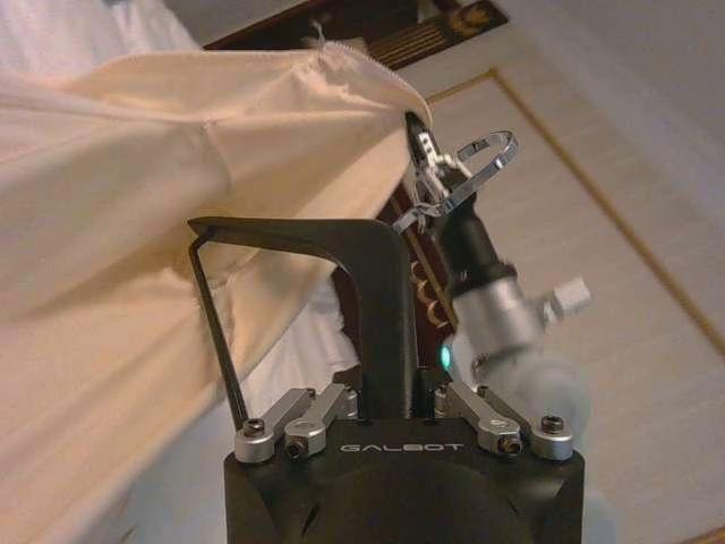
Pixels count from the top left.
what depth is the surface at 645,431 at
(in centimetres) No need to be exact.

165 centimetres

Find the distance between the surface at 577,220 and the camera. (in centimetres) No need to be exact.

204 centimetres

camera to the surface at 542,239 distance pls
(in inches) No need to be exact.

80 inches

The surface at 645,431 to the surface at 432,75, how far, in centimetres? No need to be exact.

212 centimetres

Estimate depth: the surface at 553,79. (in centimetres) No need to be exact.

240 centimetres

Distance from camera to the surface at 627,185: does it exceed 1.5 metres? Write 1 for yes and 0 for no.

1

